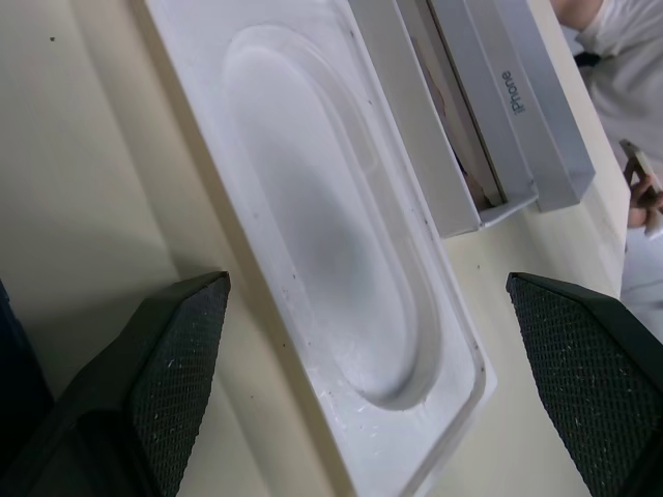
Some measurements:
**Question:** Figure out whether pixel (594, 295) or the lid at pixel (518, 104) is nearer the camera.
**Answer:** Pixel (594, 295)

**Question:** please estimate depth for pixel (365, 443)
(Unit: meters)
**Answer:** ~0.113 meters

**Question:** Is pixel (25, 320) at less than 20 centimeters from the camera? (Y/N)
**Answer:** Y

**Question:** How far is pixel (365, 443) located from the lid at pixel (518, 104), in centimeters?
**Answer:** ~26.6 centimeters

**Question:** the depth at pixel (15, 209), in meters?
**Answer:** ~0.077 meters

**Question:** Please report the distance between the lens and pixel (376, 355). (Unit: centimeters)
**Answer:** ~13.4 centimeters

